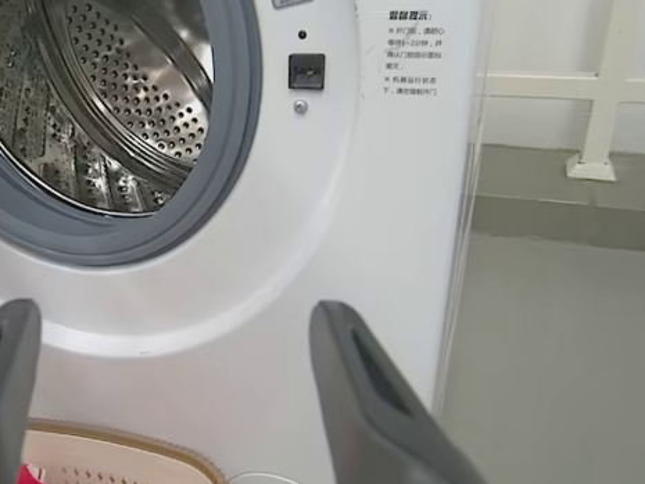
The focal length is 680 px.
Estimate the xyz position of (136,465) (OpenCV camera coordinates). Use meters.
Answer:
(-0.163, 0.200, 0.579)

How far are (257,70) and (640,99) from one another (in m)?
1.017

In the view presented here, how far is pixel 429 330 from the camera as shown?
0.470m

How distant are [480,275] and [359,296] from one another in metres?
0.716

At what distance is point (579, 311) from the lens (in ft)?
3.558

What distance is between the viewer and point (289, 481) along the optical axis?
56.3 centimetres

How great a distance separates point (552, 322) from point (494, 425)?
0.256 metres

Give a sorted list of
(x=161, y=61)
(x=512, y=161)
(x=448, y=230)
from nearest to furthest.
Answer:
(x=448, y=230) < (x=161, y=61) < (x=512, y=161)

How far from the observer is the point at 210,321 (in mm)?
527

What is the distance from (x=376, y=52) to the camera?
0.402m

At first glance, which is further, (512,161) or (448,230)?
(512,161)

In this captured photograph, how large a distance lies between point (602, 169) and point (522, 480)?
2.333 feet

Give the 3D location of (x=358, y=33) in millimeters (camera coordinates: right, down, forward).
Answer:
(18, -116, 400)

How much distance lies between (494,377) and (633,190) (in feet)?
1.774

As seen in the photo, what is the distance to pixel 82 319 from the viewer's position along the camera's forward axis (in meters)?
0.566

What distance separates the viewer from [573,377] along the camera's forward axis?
0.944 metres

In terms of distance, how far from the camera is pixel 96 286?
0.548 metres

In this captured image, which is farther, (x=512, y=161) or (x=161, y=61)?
(x=512, y=161)

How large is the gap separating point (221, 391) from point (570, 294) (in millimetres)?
732

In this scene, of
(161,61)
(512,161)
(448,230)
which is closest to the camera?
(448,230)

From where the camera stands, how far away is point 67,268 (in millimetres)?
549

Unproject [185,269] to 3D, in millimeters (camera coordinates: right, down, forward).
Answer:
(-106, 22, 520)
